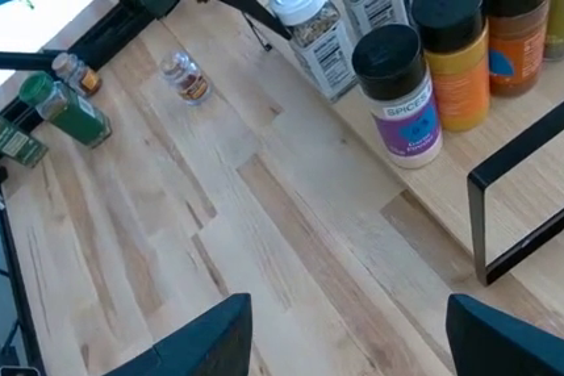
From the image, the width of the green-lidded jar seen at (62, 107) is estimated at 5 cm.
The distance from the green-lidded jar seen at (62, 107) to the green lid seen at (36, 90) is 3 cm.
The green-lidded jar seen at (62, 107) has a depth from the camera of 54 cm.
